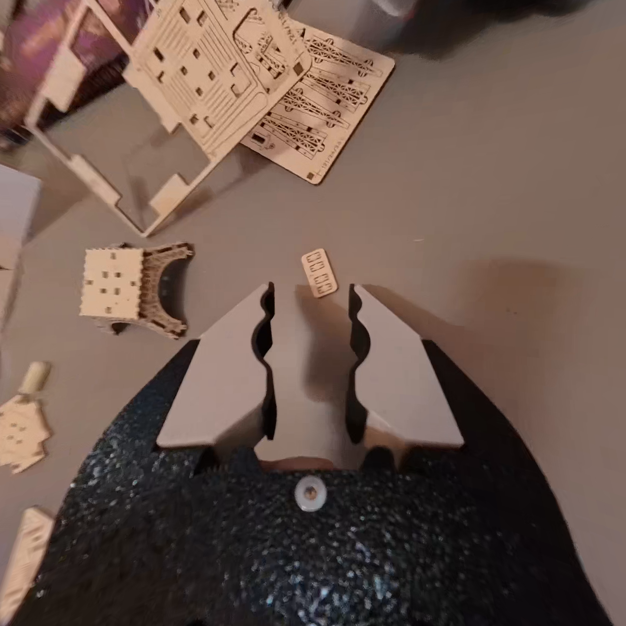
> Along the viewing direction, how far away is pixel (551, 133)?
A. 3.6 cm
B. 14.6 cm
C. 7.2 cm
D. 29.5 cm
B
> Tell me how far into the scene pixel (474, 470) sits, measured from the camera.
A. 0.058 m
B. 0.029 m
A
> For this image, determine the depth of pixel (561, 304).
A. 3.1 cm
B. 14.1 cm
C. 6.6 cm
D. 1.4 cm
B
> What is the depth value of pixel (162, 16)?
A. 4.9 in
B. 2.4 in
A
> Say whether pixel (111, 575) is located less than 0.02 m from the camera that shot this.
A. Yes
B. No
B
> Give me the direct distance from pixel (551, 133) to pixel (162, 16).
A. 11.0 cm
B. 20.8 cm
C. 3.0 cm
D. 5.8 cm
B
